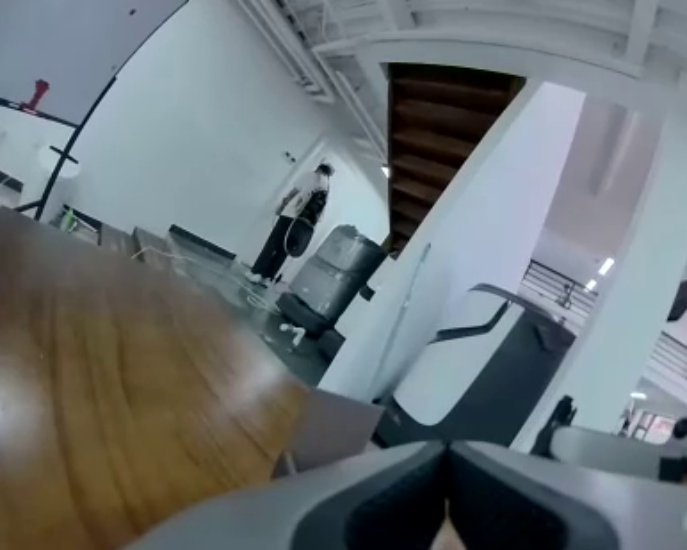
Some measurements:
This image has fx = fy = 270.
The holder @ [328, 426] appears at a camera distance of 0.224 metres.
The surface at [627, 317] appears at a camera distance of 0.479 metres.
The surface at [319, 125] appears at a camera distance of 3.466 metres.
The surface at [609, 317] appears at a camera distance of 0.512 metres.
The surface at [230, 312] appears at a camera distance of 0.734 metres.
The surface at [278, 205] appears at a camera distance of 3.627 metres.
Measured point to point, the surface at [319, 125] and the holder @ [328, 426] are 3.863 metres apart.
